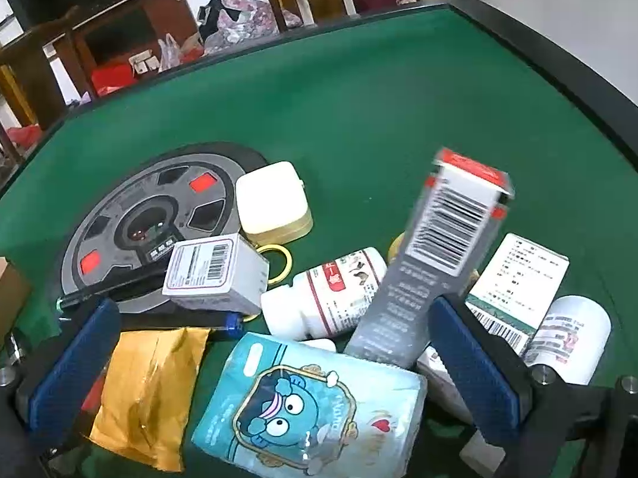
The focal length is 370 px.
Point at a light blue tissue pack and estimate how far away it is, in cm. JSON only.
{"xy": [308, 418], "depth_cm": 10.7}
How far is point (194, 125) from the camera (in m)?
0.428
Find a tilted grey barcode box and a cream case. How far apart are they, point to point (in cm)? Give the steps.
Tilted grey barcode box: pixel (440, 264), depth ≈ 10.9 cm
Cream case: pixel (273, 198), depth ≈ 24.3 cm
Difference across the image ≈ 5.7 cm
Depth difference = 24.3 - 10.9 = 13.4 cm
Distance = √(difference across the image² + depth difference²) = √(5.7² + 13.4²) = 14.6 cm
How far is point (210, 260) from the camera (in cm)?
18.7
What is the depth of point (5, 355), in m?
0.228
